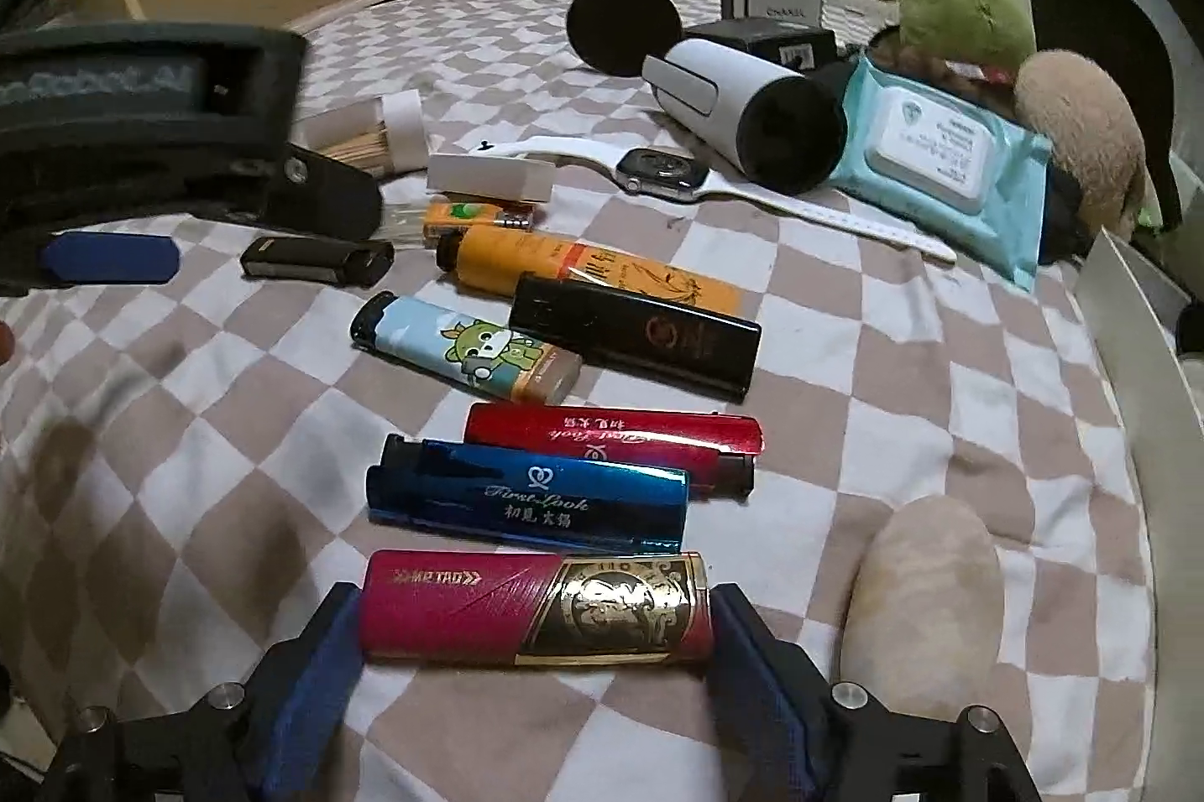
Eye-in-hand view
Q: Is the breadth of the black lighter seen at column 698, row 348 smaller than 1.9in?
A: yes
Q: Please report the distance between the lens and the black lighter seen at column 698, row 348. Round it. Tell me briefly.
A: About 6in.
